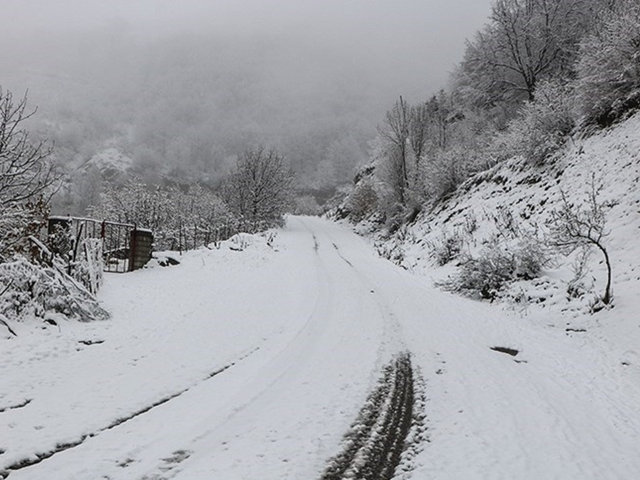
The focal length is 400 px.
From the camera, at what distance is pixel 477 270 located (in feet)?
35.2

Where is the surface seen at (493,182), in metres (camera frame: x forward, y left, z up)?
(19.64, -8.46, 2.83)

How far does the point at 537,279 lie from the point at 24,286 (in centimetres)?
1059

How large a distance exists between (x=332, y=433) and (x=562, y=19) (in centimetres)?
3085

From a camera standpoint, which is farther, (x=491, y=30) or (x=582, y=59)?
(x=491, y=30)

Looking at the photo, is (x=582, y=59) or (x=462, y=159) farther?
(x=462, y=159)

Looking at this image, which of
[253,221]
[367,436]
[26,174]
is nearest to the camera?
[367,436]

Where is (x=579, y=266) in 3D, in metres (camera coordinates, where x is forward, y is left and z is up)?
(8.82, -5.66, -0.58)

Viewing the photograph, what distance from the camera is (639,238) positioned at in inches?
335

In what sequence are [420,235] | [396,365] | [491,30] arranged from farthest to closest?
[491,30], [420,235], [396,365]

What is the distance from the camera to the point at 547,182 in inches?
587

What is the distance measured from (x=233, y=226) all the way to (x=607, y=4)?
28.7 meters

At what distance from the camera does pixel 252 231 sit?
116 feet

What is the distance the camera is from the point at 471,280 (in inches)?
427

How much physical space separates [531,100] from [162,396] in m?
26.0

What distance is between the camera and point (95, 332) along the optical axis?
20.9 feet

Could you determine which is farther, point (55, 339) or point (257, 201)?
point (257, 201)

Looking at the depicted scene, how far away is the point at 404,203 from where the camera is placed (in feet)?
110

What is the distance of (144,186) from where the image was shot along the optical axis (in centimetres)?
2792

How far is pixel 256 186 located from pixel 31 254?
32.2m

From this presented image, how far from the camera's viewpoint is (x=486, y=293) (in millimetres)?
10378

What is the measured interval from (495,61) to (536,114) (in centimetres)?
1339

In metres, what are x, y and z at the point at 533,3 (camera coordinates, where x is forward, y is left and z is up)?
(25.68, -13.57, 15.05)
